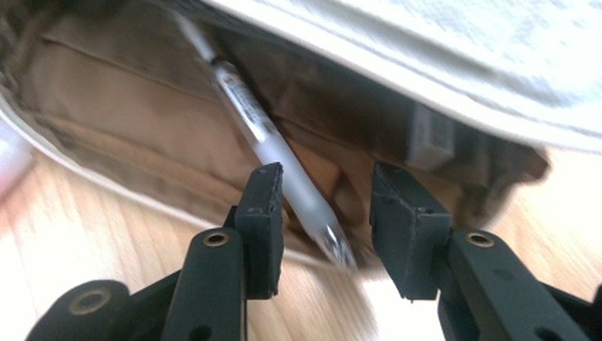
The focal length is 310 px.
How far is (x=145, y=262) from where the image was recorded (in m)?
0.115

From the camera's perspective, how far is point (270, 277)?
74 mm

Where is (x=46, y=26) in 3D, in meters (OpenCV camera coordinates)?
(-0.111, -0.063, 0.134)

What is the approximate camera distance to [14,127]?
11.4 cm

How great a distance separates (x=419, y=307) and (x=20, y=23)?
19.9 cm

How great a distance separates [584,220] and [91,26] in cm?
23.4

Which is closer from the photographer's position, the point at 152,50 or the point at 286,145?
the point at 286,145

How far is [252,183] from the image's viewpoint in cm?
8.4

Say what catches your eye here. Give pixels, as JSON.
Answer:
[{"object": "clear pen", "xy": [284, 158]}]

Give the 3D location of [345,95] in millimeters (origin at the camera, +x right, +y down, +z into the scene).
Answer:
(20, -33, 137)

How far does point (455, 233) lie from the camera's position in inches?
2.77

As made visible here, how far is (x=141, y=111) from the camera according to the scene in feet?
0.419

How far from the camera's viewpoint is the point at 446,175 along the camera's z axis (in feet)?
0.412

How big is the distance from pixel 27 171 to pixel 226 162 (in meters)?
0.083

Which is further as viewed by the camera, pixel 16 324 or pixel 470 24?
pixel 16 324

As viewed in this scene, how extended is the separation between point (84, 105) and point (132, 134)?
25mm

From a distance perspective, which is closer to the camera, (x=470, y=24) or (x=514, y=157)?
(x=470, y=24)

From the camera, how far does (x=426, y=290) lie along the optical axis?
0.249ft
